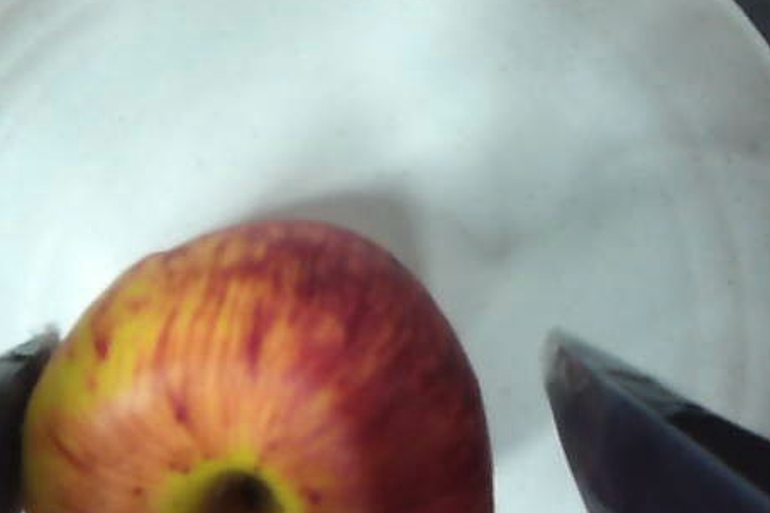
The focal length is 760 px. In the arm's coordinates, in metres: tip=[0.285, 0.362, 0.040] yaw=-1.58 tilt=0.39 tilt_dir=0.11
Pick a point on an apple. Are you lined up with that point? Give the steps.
Apple: pixel (259, 412)
Where the gripper would land: (307, 351)
Error right in the picture ≈ -0.004 m
Error up in the picture ≈ 0.000 m
Picture right, in the arm's axes = (cos(yaw), sin(yaw)) = (cos(-1.58), sin(-1.58)) = (-0.009, -1.000)
Picture up, in the arm's axes = (-sin(yaw), cos(yaw)) = (1.000, -0.009)
Move = error right × picture right + error up × picture up = -0.004 × (-0.009, -1.000) + 0.000 × (1.000, -0.009) = (0.000, 0.004) m
Target = tip + move = (0.285, 0.362) + (0.000, 0.004) = (0.285, 0.366) m
Distance to move = √(0.000² + 0.004²) = 0.004 m
Lined up (within 0.02 m)? 0.004 < 0.02, so yes
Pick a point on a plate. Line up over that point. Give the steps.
Plate: pixel (259, 5)
Where the gripper would land: (307, 351)
Error right in the picture ≈ -0.012 m
Error up in the picture ≈ 0.066 m
Picture right, in the arm's axes = (cos(yaw), sin(yaw)) = (cos(-1.58), sin(-1.58)) = (-0.009, -1.000)
Picture up, in the arm's axes = (-sin(yaw), cos(yaw)) = (1.000, -0.009)
Move = error right × picture right + error up × picture up = -0.012 × (-0.009, -1.000) + 0.066 × (1.000, -0.009) = (0.066, 0.011) m
Target = tip + move = (0.285, 0.362) + (0.066, 0.011) = (0.351, 0.373) m
Distance to move = √(0.066² + 0.011²) = 0.067 m
Lined up already (within 0.02 m)? 0.067 ≥ 0.02, so no
